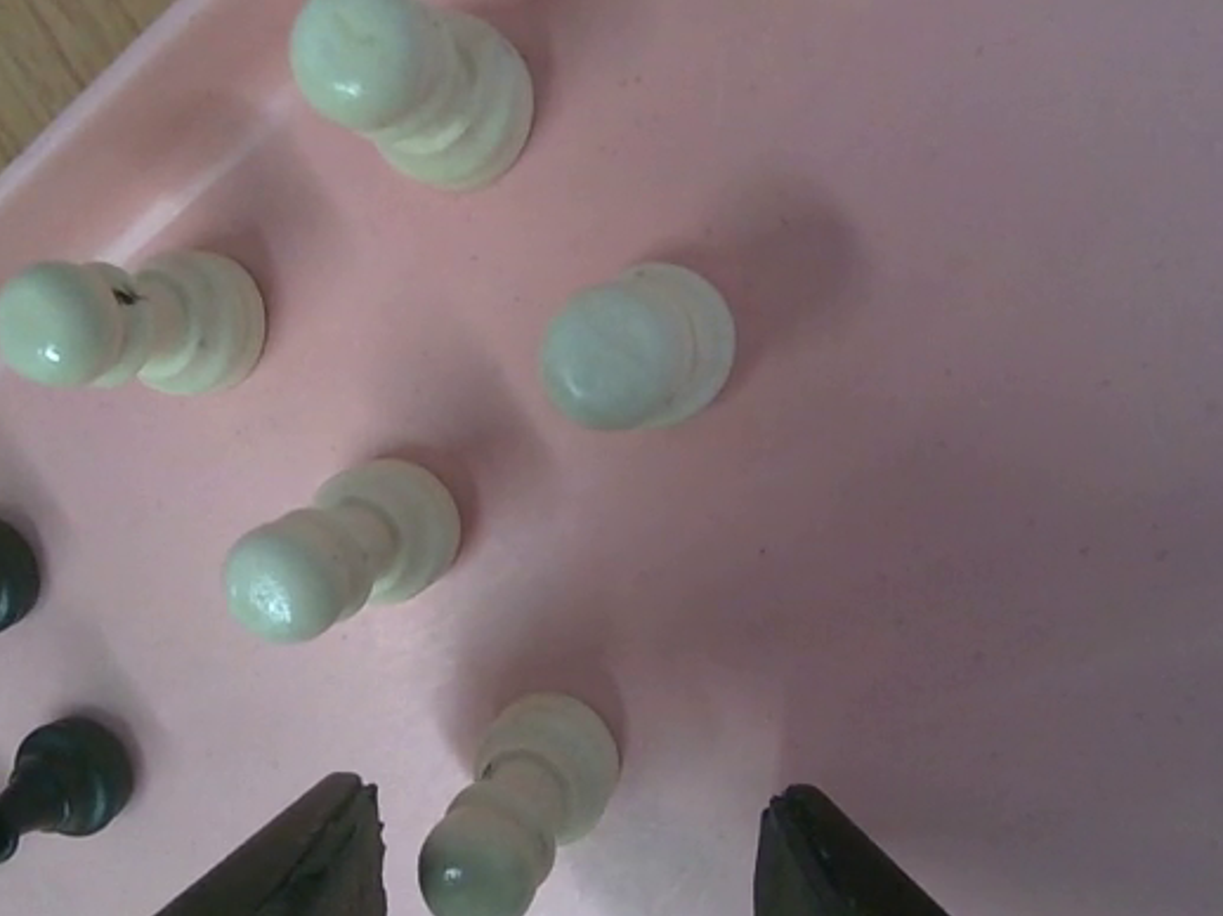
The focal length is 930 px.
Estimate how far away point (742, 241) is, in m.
0.090
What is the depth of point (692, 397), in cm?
8.7
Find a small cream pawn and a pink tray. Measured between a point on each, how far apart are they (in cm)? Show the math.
Small cream pawn: at (421, 79), depth ≈ 7.2 cm
Pink tray: at (973, 570), depth ≈ 9.0 cm
Offset across the image ≈ 6.5 cm
Depth offset = 9.0 − 7.2 = 1.8 cm
Distance = √(offset across the image² + depth offset²) = √(6.5² + 1.8²) = 6.7 cm
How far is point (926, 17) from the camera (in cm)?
8.2
